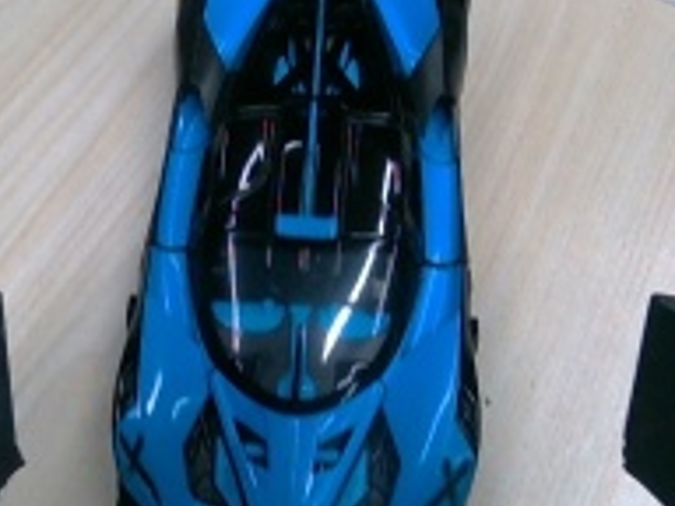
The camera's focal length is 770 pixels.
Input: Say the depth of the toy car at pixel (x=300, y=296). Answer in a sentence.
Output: Measured from the camera, the toy car at pixel (x=300, y=296) is 14.5 cm away.
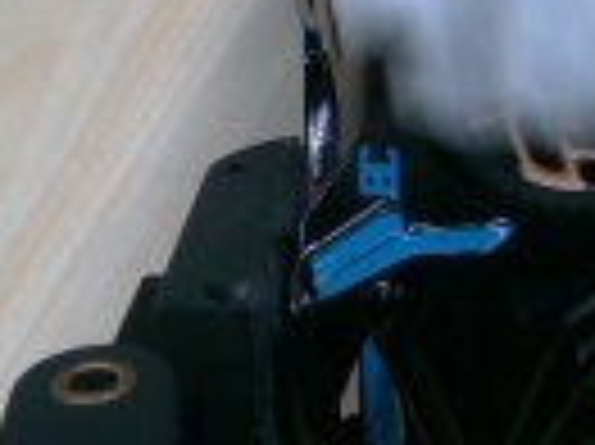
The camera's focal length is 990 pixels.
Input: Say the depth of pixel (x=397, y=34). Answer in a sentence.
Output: Measured from the camera, pixel (x=397, y=34) is 6.7 cm away.
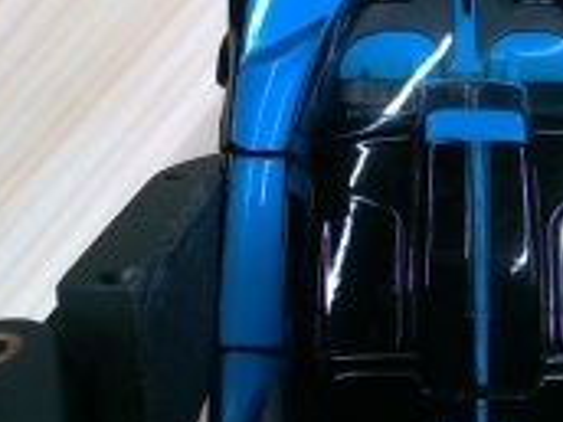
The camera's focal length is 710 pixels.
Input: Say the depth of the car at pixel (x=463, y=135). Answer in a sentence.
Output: Measured from the camera, the car at pixel (x=463, y=135) is 7.5 cm away.
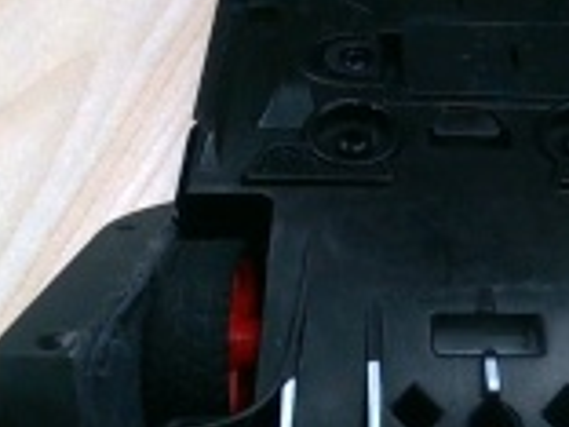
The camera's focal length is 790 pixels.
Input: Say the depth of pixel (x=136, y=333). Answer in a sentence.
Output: Measured from the camera, pixel (x=136, y=333) is 7.5 cm away.
